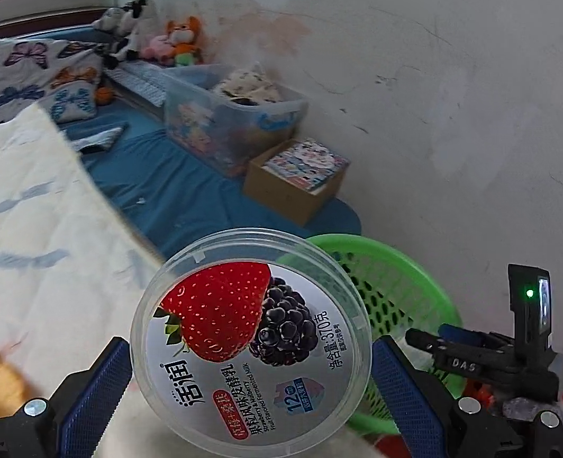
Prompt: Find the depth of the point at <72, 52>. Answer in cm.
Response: 108 cm.

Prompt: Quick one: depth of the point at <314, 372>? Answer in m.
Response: 0.10 m.

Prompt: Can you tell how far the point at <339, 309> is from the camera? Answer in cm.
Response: 10 cm.

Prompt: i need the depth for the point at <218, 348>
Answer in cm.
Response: 10 cm.

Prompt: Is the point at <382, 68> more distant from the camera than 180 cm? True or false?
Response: False.

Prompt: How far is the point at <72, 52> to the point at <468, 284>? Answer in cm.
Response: 179 cm.

